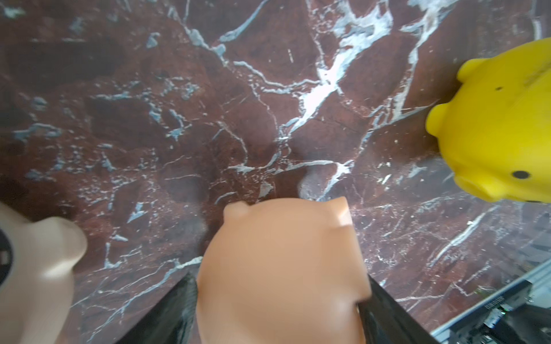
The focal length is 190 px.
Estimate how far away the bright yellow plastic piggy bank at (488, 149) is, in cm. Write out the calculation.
Physical size ~ 10.9 cm
Opposite edges: (488, 58), (488, 201)
Apparent size = 201 - 58 = 143 px
Depth = focal length * physical size / apparent size = 190 * 10.9 / 143 = 14.5 cm
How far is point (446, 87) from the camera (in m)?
0.184
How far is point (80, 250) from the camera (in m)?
0.110
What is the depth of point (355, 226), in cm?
20.3
